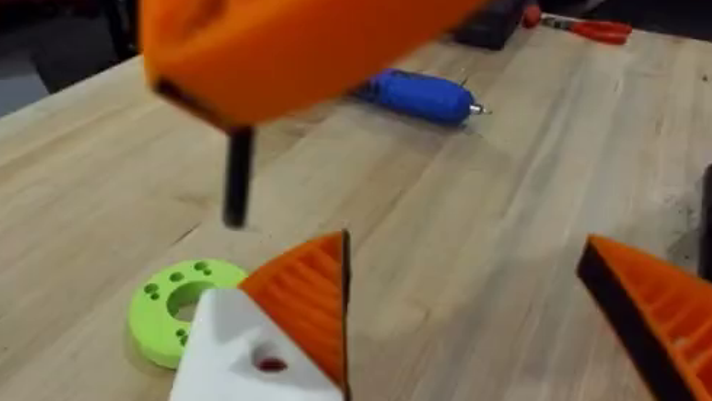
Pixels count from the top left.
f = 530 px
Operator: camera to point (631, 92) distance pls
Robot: It's about 692 mm away.
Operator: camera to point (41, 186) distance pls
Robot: It's about 494 mm away.
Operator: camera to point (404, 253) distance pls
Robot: It's about 437 mm away.
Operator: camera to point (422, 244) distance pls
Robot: It's about 446 mm away.
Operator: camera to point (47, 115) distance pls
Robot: It's about 602 mm away.
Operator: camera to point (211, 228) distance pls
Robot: It's about 452 mm away.
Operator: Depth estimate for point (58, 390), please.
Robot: 322 mm.
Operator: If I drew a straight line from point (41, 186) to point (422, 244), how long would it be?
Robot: Around 361 mm, point to point.
